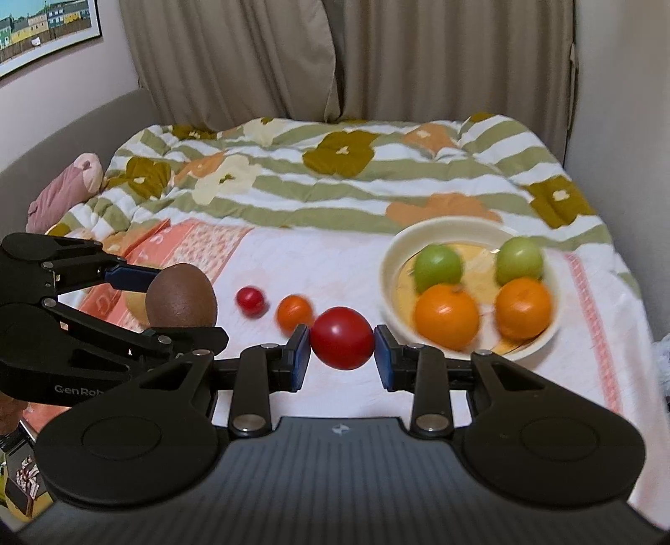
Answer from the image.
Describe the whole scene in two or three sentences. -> A bedroom is seen from behind a black gripper, with a second gripper reaching in from the left holding a brown, rounded object. The bed has a striped, flowered cover and a light cloth with reddish patterned areas, on which there are small round items and a bowl of fruit. Grey-brown curtains hang at the back and part of a framed picture shows on the left wall.
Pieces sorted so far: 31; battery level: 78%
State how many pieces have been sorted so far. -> 31 pieces
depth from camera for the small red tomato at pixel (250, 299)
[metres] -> 0.319
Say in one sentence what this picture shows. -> A black gripper holds a round red object in front of a bed, where a pale bowl of green and orange fruit sits on a light cloth.
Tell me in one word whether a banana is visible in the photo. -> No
